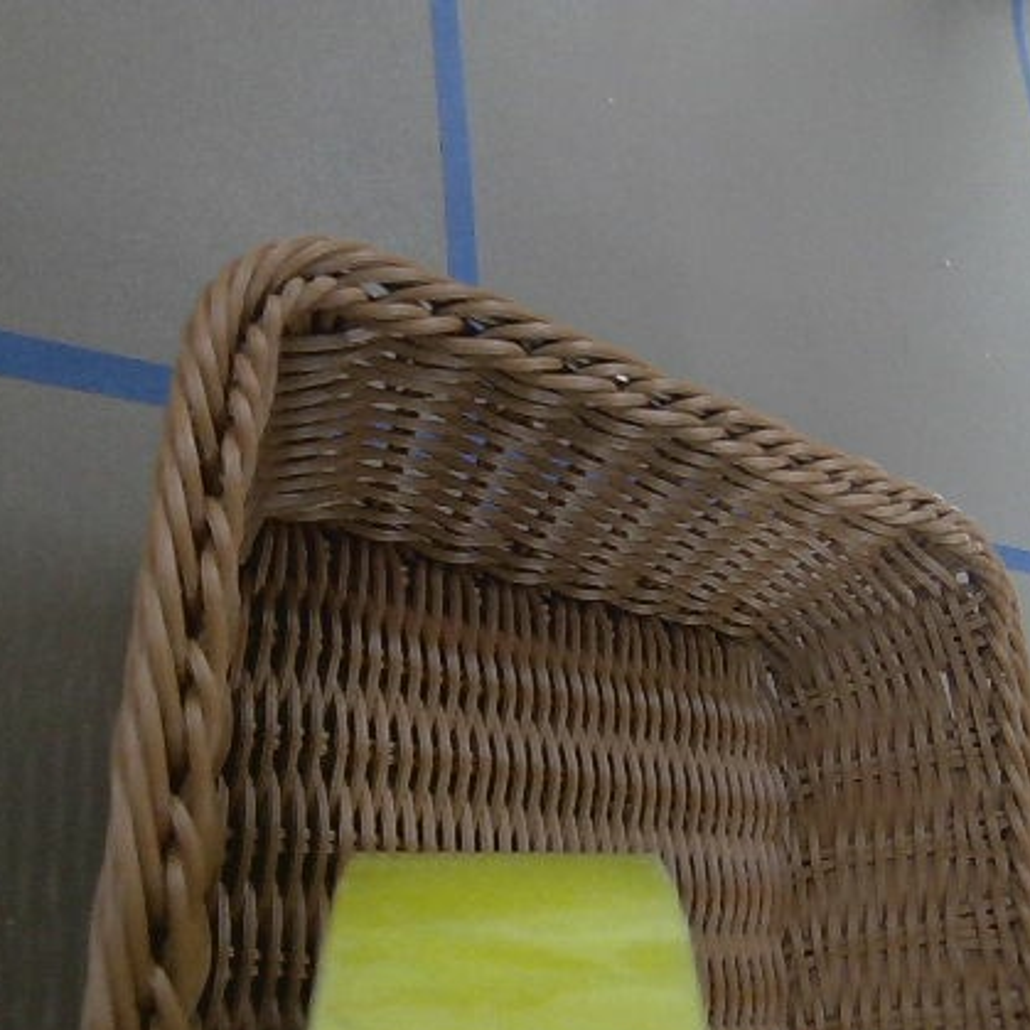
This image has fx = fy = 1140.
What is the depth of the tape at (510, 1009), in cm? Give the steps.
Actual size ≈ 5.8 cm
Edges: (308, 1016), (706, 1016)
Size in the image = 706 - 308 = 398 px
Distance = focal length × actual size / size in the image = 1140 × 5.8 / 398 = 16.6 cm
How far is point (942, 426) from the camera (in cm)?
46.4
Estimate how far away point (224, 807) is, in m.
0.23
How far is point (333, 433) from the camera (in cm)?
23.4
